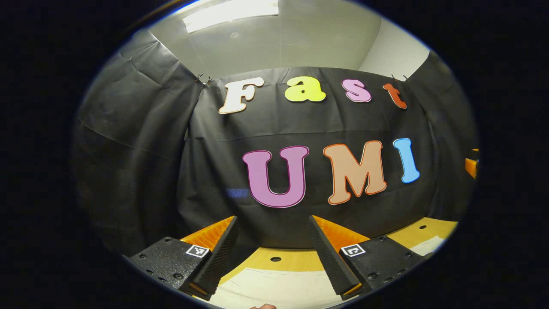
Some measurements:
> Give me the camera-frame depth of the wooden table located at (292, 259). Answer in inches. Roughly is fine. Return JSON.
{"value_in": 20}
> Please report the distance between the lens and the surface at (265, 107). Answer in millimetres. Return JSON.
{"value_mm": 679}
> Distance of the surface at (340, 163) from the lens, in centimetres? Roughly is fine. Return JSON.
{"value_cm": 58}
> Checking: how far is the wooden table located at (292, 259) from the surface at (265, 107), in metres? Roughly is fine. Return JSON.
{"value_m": 0.91}
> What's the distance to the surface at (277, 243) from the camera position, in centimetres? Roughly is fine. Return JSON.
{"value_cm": 59}
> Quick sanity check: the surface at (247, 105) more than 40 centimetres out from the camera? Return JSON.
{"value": true}
